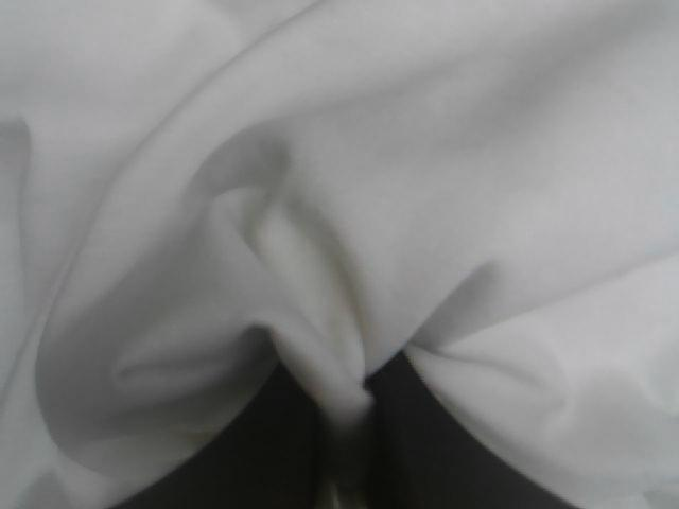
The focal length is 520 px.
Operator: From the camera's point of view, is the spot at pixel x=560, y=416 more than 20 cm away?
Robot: No.
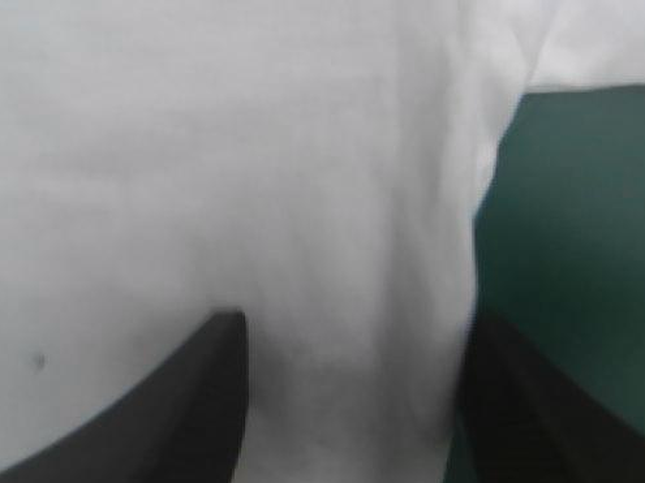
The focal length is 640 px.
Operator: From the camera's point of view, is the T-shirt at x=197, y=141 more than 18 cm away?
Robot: No.
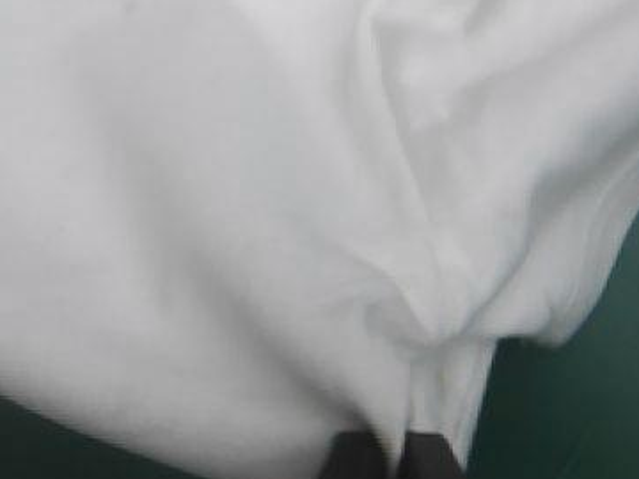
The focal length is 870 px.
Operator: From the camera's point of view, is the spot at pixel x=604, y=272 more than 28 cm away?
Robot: No.
